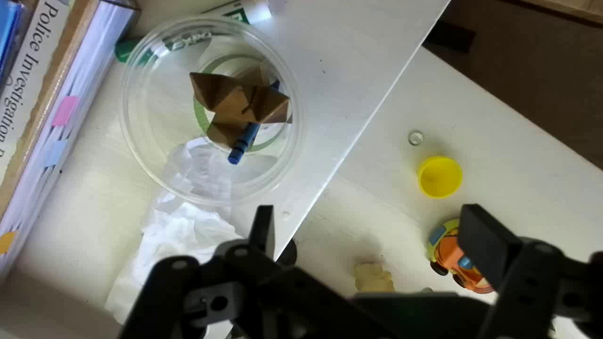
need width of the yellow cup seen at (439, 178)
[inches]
2.5
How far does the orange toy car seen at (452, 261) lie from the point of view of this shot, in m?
0.500
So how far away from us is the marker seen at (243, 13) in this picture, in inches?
10.0
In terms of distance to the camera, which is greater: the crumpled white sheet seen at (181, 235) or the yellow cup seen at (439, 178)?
yellow cup
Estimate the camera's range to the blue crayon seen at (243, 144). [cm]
23.6
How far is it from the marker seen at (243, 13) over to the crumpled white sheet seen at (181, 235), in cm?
19.5
